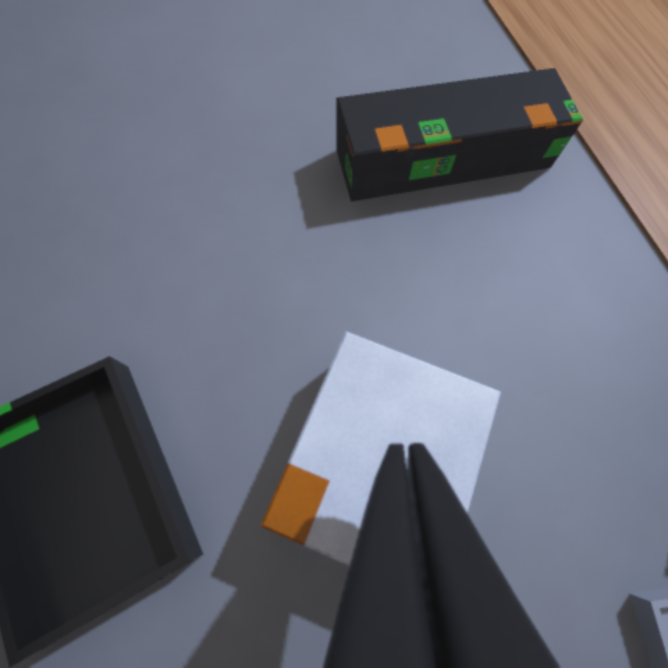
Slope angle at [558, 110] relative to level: 0°
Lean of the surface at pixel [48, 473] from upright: 90°
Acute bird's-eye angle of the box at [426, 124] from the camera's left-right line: 12°
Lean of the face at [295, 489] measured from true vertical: 90°
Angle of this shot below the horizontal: 70°
